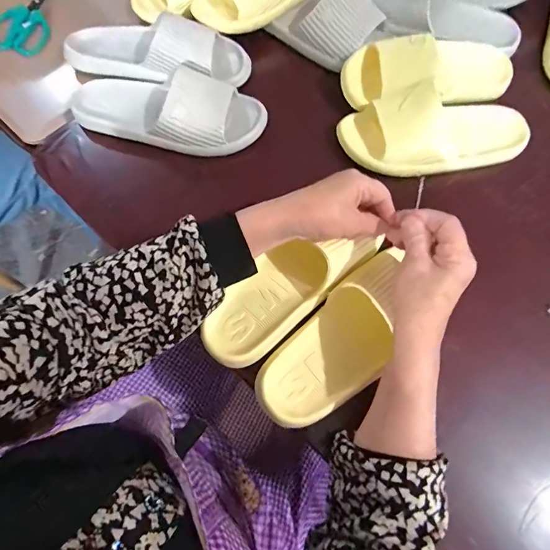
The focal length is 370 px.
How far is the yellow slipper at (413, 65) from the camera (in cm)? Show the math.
Opposite edges: (340, 75), (512, 64)
Real size across the view ≈ 25.0 cm
Size in pixels = sqrt((512 - 340)^2 + (75 - 64)^2) = 172 px
Distance = focal length * real size / size in pixels = 370 * 25.0 / 172 = 53.8 cm
